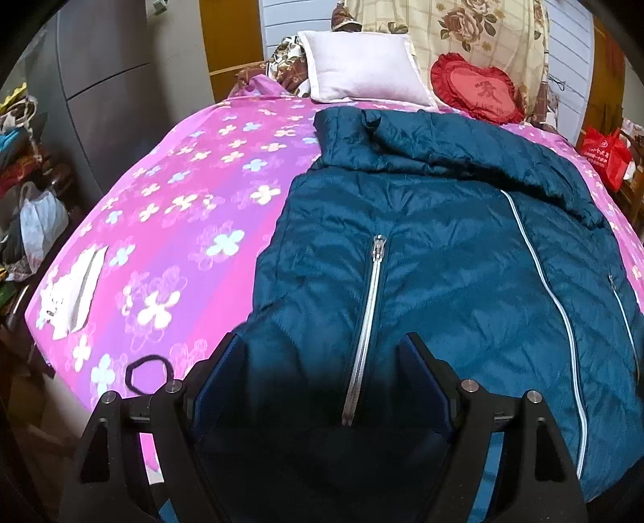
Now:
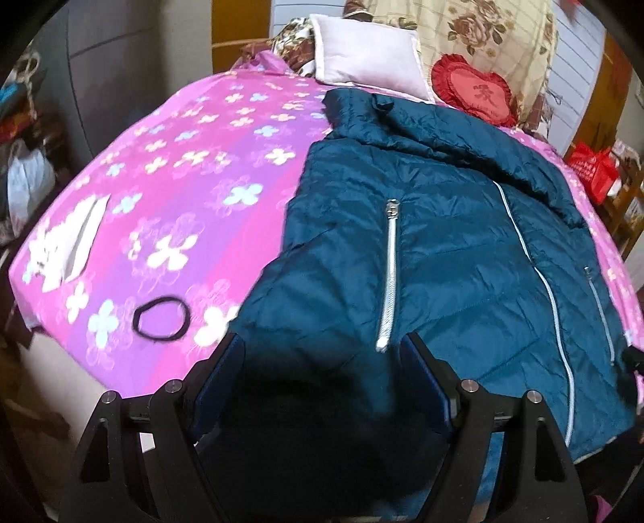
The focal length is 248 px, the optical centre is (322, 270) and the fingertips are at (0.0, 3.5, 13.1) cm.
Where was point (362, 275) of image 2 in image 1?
[329, 341]
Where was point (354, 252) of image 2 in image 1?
[323, 312]
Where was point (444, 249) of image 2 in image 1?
[435, 294]
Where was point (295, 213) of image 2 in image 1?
[263, 269]
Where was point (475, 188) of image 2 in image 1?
[479, 204]
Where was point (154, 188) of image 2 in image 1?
[146, 238]
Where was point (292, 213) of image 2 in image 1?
[260, 269]
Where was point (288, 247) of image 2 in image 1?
[257, 307]
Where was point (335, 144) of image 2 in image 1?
[318, 175]
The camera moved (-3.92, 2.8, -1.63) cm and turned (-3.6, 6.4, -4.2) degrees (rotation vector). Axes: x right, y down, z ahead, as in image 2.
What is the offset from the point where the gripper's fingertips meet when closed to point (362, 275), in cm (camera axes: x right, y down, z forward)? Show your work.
In image 1: (329, 341)
Lens distortion: small
Without the rotation = (329, 341) rotated by (3.6, -6.4, 4.2) degrees = (297, 324)
Parallax in x = 297 - 362 = -65 px
Pixels from centre = 297 - 322 = -25 px
Depth = (focal length * move right - pixels from centre * move ahead) / parallax = (248 * (-3.92) - (-25) * (-1.63)) / (-65) = (-972.16 - 40.75) / (-65) = -1012.91 / (-65) = 15.6 cm
Right of the camera = (x - centre x) * depth / focal length = (362 - 322) * 15.6 / 248 = 2.5 cm
Down from the camera = (y - centre y) * depth / focal length = (275 - 270) * 15.6 / 248 = 0.3 cm
Offset = (right, down, depth) - fingertips = (2.5, 0.3, 15.6) - (0.0, 3.5, 13.1) = (2.5, -3.2, 2.5) cm
Between the fingers? no
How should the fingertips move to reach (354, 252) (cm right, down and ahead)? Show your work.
In image 1: (323, 312)
Lens distortion: small
Without the rotation = (323, 312) rotated by (3.6, -6.4, 4.2) degrees = (293, 295)
Parallax in x = 293 - 354 = -61 px
Pixels from centre = 293 - 322 = -29 px
Depth = (focal length * move right - pixels from centre * move ahead) / parallax = (248 * (-3.92) - (-29) * (-1.63)) / (-61) = (-972.16 - 47.27) / (-61) = -1019.43 / (-61) = 16.7 cm
Right of the camera = (x - centre x) * depth / focal length = (354 - 322) * 16.7 / 248 = 2.2 cm
Down from the camera = (y - centre y) * depth / focal length = (252 - 270) * 16.7 / 248 = -1.2 cm
Offset = (right, down, depth) - fingertips = (2.2, -1.2, 16.7) - (0.0, 3.5, 13.1) = (2.2, -4.7, 3.6) cm
Between the fingers? no
